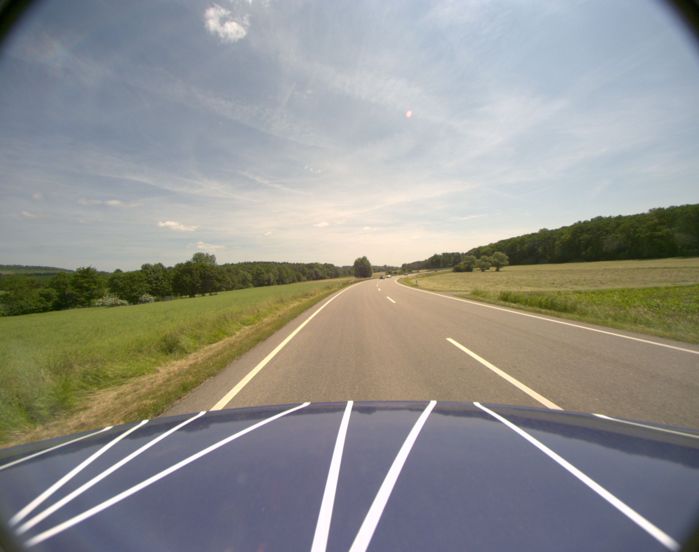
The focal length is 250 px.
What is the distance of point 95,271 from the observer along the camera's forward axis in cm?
7588

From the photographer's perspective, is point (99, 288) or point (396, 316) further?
point (99, 288)

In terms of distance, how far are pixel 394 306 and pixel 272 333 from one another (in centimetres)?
712

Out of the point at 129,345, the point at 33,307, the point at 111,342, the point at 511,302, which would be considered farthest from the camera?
the point at 33,307

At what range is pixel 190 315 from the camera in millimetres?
15171

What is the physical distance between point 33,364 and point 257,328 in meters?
5.71

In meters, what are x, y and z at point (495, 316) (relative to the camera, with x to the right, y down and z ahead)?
(5.54, 1.44, 9.39)

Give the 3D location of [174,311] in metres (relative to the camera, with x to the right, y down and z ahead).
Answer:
(-14.49, 2.69, 20.16)

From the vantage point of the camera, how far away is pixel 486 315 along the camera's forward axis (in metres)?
9.56

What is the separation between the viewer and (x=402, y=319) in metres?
9.19

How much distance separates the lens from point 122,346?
782cm

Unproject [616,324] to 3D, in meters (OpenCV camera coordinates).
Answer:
(8.68, 1.50, 8.03)

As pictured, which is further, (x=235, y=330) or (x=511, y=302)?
(x=511, y=302)

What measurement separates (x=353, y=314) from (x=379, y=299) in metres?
6.26

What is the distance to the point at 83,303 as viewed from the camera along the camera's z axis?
7295 cm

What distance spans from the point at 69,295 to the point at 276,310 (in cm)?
10221

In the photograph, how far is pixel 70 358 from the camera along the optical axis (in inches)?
240

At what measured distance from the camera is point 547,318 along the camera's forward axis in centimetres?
847

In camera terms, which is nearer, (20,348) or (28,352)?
(28,352)

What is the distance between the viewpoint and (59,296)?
71.7 m

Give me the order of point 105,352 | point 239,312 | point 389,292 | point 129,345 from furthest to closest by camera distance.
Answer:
point 389,292, point 239,312, point 129,345, point 105,352

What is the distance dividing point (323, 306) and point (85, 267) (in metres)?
101

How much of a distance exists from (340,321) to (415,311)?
3.90 m
